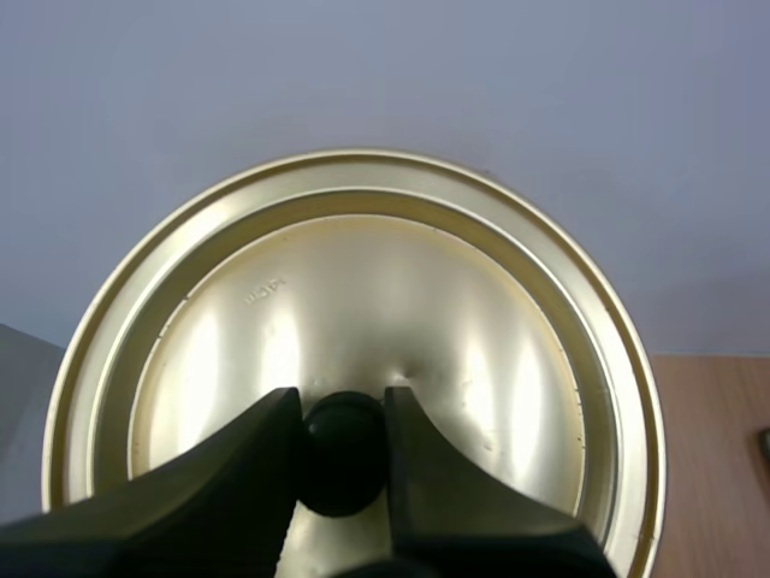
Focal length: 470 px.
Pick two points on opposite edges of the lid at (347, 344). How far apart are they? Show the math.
Actual span ≈ 15.9 cm
Edge pixels: (85, 315), (652, 379)
Span in the image = √((652 - 85)² + (379 - 315)²) = 571 px
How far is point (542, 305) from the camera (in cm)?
14.2
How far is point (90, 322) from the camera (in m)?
0.132
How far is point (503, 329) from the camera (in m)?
0.142
